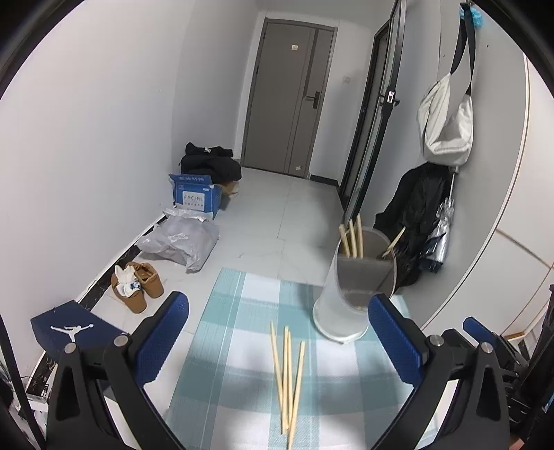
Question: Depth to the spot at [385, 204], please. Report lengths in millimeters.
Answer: 1000 mm

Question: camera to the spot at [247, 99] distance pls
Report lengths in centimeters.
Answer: 208.5 cm

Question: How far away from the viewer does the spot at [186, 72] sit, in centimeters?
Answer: 93.1 cm

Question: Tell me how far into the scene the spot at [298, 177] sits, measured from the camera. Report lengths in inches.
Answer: 101.2 in

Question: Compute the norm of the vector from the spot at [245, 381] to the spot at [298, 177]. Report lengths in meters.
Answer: 2.522 m

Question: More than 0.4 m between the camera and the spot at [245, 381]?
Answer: no

